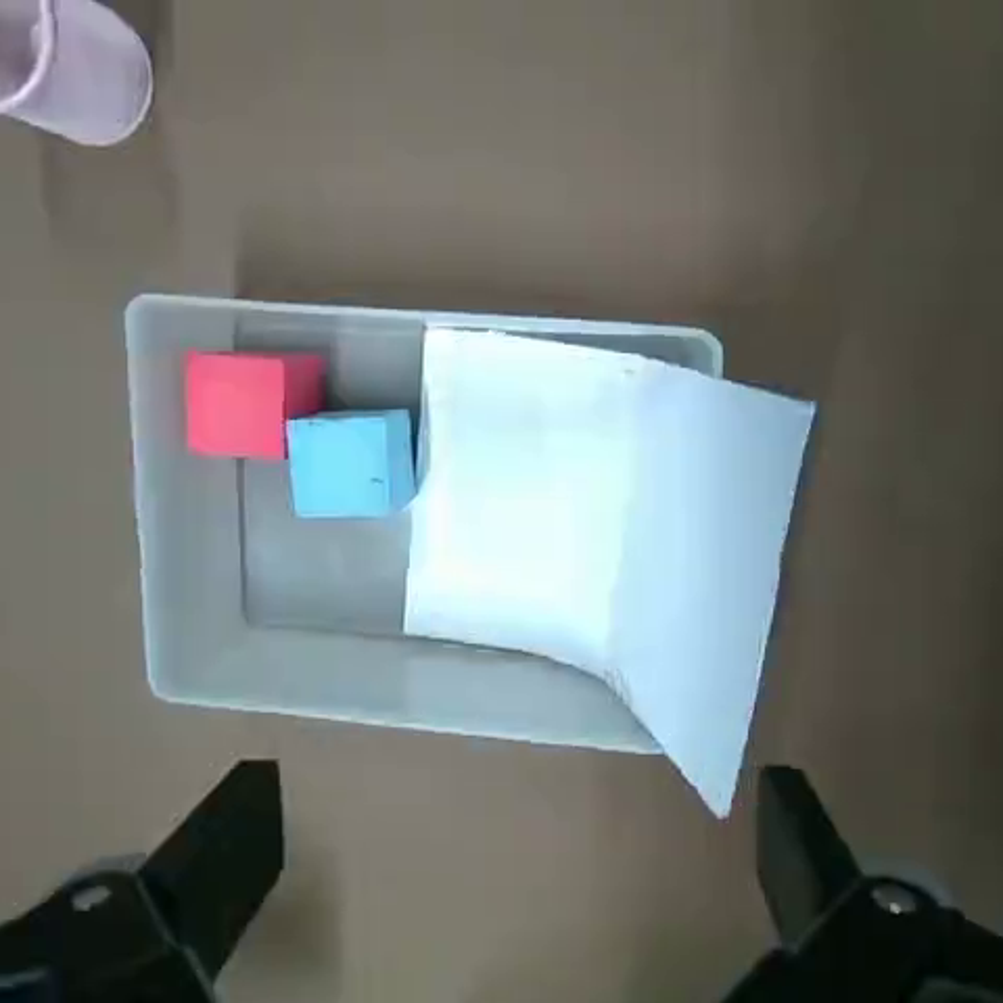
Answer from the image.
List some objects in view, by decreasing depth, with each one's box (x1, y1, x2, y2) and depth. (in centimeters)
white paper sheet: [405, 328, 815, 817]; 54.1 cm
blue cube: [286, 410, 414, 518]; 48.8 cm
red cube: [186, 351, 326, 460]; 48.4 cm

